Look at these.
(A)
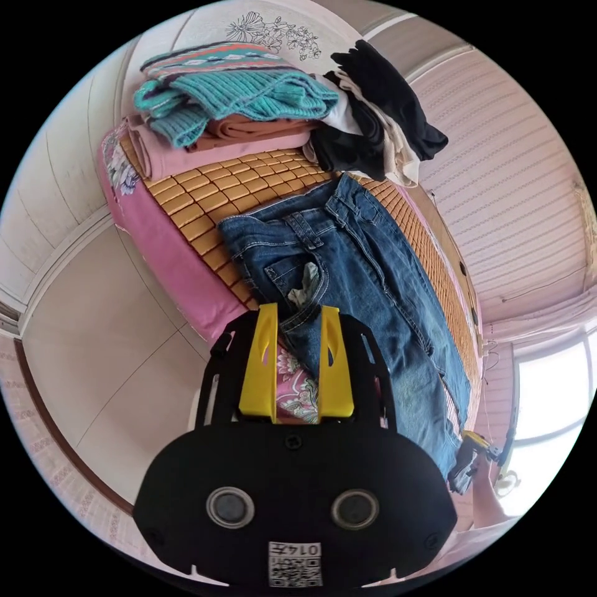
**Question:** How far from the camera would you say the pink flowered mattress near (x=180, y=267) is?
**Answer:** Roughly 181 mm.

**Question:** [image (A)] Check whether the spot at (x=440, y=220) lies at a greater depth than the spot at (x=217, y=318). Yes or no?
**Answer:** Yes.

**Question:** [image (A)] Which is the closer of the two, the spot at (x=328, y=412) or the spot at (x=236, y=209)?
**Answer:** The spot at (x=328, y=412).

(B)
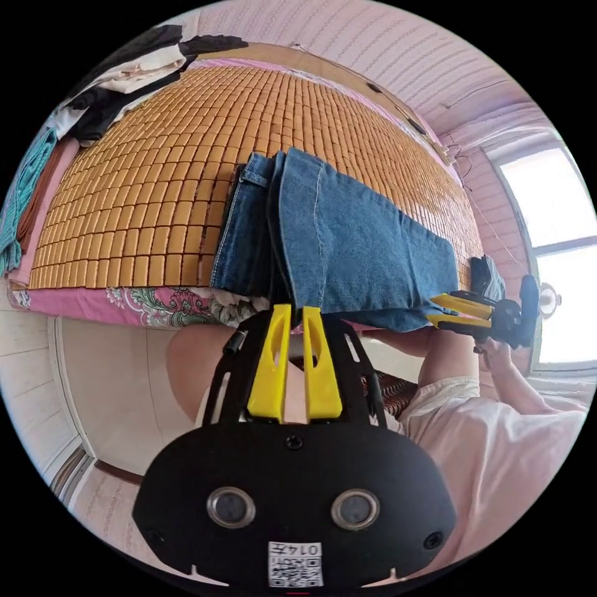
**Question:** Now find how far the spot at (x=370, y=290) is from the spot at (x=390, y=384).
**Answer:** Roughly 399 mm.

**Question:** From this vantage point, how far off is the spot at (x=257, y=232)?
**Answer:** Roughly 202 mm.

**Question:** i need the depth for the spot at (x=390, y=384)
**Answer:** Roughly 476 mm.

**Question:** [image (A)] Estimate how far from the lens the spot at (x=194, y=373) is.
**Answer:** Roughly 560 mm.

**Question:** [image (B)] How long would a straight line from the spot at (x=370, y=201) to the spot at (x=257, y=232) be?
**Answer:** Roughly 211 mm.

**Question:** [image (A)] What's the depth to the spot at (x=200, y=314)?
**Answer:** Roughly 194 mm.

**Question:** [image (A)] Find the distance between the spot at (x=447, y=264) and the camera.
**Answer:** Roughly 804 mm.

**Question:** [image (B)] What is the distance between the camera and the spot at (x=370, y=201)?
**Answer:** Roughly 265 mm.

